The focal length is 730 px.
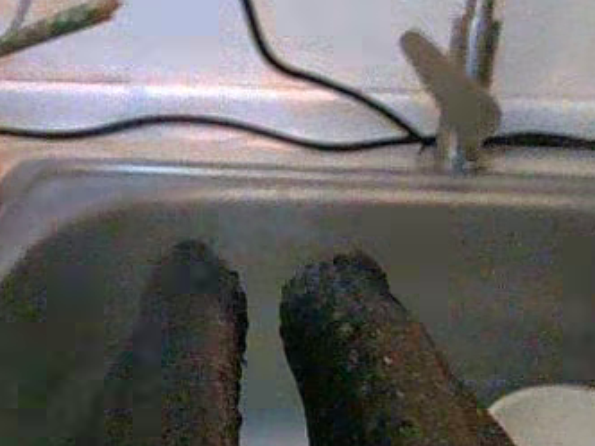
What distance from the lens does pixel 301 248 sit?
0.403m

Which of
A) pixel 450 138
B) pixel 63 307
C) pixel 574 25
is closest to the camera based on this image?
pixel 63 307

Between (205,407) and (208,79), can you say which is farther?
(208,79)

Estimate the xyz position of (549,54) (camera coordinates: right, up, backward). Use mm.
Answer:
(162, 109, -488)

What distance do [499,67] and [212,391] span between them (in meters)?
0.457

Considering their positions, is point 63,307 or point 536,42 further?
point 536,42

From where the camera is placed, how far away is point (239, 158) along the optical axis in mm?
434

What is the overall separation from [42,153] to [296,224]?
16.0 cm

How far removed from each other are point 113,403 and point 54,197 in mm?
309

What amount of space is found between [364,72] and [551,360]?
211mm

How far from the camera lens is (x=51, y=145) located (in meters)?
0.434

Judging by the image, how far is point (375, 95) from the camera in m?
0.473

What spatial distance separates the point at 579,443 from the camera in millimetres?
388

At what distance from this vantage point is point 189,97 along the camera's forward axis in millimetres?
465

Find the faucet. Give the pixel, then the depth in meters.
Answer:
(475, 4), 0.415 meters

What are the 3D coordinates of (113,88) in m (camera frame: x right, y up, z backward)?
(-0.120, 0.088, -0.459)

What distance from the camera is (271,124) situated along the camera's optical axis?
0.466 meters

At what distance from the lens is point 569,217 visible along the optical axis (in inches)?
16.40
